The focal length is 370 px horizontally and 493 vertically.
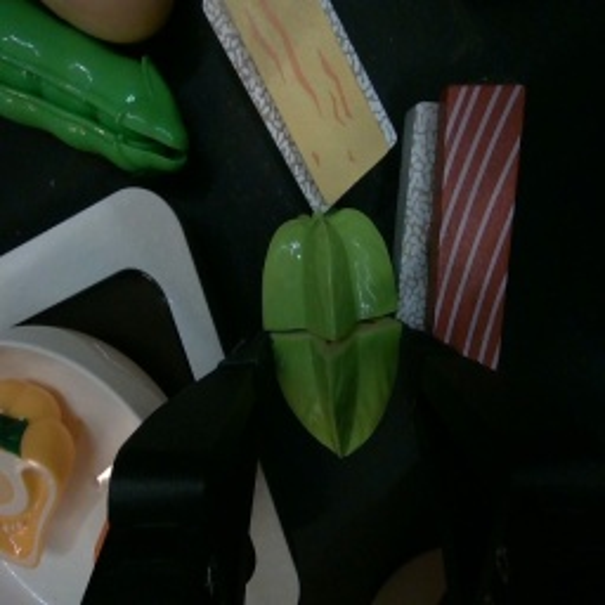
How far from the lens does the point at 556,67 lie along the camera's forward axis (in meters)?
0.142

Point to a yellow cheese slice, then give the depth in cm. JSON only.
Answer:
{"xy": [296, 90], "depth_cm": 12.3}

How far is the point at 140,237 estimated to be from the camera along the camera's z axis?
0.435 ft

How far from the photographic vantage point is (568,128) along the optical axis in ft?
0.479

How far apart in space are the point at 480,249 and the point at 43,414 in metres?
0.161

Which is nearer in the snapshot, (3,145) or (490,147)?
(490,147)

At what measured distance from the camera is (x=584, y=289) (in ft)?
0.513

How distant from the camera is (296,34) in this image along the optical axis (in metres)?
0.121

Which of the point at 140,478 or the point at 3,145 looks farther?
the point at 3,145

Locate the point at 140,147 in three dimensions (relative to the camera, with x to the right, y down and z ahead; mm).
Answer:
(-60, -42, 135)

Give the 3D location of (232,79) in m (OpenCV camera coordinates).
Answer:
(-0.029, -0.067, 0.149)

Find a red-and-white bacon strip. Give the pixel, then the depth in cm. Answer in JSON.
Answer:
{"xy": [471, 213], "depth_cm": 12.9}

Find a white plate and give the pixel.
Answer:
[105,395]

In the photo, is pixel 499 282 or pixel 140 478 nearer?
pixel 140 478

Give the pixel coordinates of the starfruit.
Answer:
(329, 327)

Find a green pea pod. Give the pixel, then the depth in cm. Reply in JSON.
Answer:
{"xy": [83, 100], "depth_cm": 13.4}

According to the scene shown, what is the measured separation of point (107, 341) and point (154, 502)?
8.8 cm

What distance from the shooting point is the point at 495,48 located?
142 mm

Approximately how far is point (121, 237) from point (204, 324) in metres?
0.038

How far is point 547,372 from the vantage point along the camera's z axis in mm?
163

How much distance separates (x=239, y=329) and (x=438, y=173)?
95 mm

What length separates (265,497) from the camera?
0.151 m
